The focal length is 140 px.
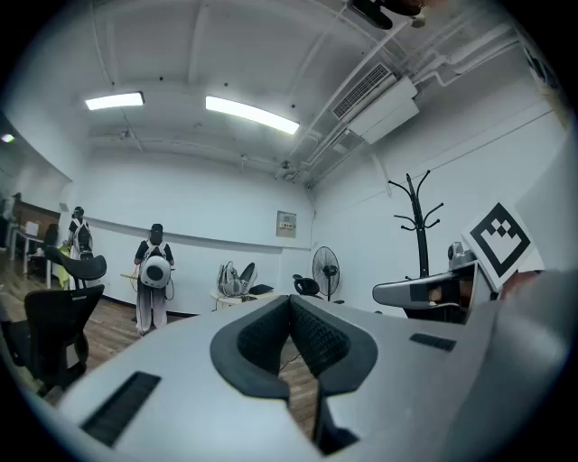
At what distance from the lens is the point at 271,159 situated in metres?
2.873

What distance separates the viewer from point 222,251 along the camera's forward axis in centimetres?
252.8

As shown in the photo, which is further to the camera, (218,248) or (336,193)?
(336,193)

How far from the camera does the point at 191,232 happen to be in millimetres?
2275

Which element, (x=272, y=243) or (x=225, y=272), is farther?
(x=272, y=243)

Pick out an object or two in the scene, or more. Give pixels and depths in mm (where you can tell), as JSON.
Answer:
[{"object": "stand", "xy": [417, 226]}, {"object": "fan", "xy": [326, 268], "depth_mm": 2296}]

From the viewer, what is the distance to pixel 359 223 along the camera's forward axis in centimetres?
223.8

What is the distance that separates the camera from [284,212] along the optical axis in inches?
127.52

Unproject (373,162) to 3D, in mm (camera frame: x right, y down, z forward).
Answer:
(1520, -1209, 2091)

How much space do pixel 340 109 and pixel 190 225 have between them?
10.479 feet

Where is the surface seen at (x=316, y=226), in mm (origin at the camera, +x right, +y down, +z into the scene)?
(686, -71, 3359)

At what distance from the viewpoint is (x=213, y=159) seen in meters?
2.639

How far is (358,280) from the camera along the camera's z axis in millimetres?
2039

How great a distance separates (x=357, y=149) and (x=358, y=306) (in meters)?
2.920

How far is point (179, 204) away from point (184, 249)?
34.99 inches

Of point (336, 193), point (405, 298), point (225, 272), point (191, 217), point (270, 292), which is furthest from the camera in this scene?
point (336, 193)

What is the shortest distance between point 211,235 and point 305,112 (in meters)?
2.855

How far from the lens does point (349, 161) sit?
262.6 cm
